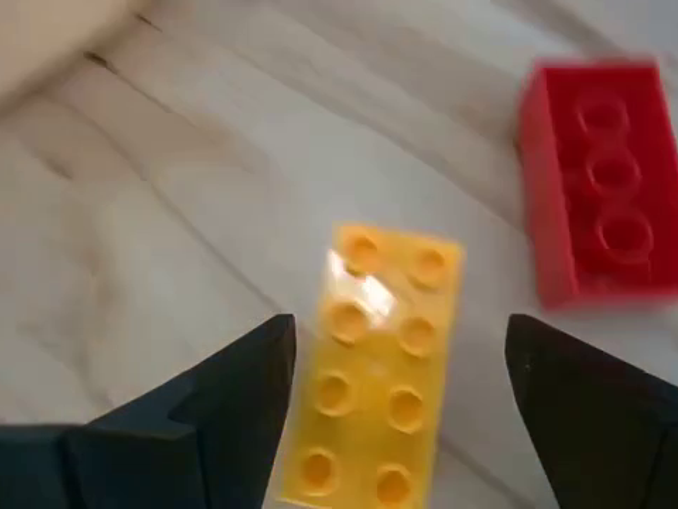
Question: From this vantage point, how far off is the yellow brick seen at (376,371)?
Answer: The depth is 3.9 inches.

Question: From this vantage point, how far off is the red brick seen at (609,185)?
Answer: The depth is 4.3 inches.

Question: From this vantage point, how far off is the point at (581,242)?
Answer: The depth is 4.2 inches.

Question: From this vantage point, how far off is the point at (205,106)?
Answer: The depth is 5.8 inches.

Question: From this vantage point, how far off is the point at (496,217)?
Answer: The depth is 5.1 inches.

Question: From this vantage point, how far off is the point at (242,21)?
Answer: The depth is 6.2 inches.

